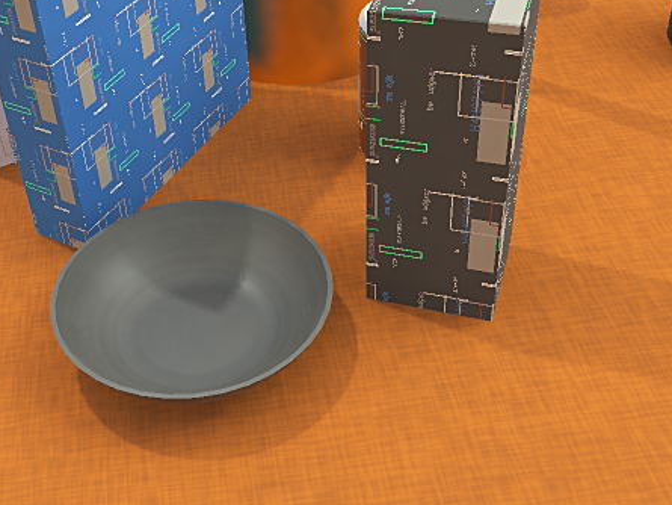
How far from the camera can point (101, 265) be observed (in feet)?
2.12

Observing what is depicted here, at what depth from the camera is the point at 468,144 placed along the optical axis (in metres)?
0.56

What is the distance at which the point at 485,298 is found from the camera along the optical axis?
62.9 cm

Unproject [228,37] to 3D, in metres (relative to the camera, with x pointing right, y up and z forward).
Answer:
(-0.080, 0.161, 0.766)

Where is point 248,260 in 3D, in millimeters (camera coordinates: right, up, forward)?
(-56, -5, 665)

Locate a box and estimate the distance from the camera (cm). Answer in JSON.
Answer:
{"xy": [447, 124], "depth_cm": 55.5}

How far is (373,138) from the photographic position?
57.3 centimetres

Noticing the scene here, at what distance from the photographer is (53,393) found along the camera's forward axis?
23.64 inches

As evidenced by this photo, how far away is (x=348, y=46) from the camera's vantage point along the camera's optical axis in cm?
82.7

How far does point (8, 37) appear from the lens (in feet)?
1.95

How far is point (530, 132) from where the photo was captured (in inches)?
30.90

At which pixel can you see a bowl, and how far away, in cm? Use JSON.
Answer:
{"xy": [192, 300], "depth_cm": 65.2}
